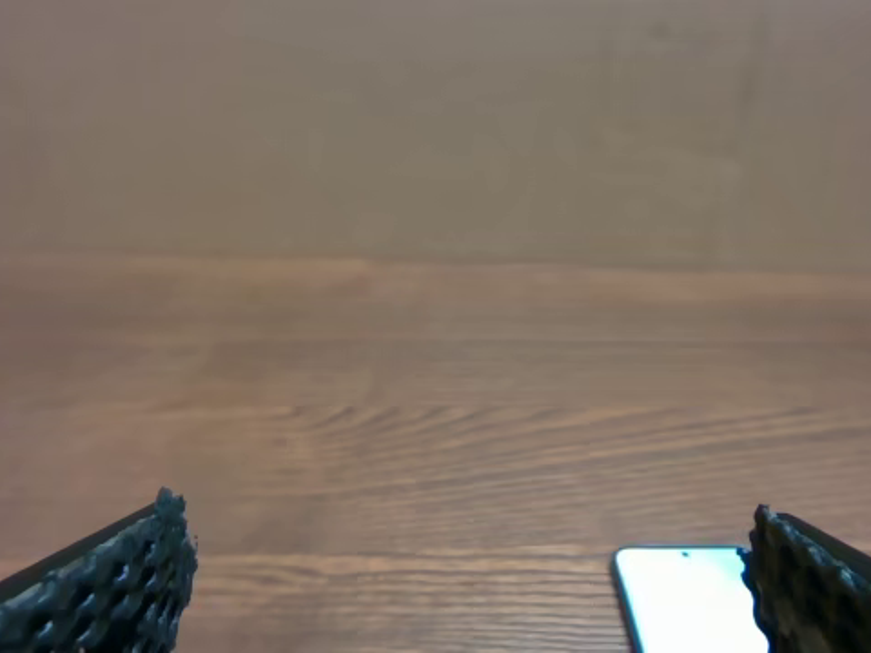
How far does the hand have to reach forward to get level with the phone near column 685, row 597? 120 mm or so.
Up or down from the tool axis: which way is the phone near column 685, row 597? It's down in the gripper's frame.
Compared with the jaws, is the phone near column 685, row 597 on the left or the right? The phone near column 685, row 597? right.
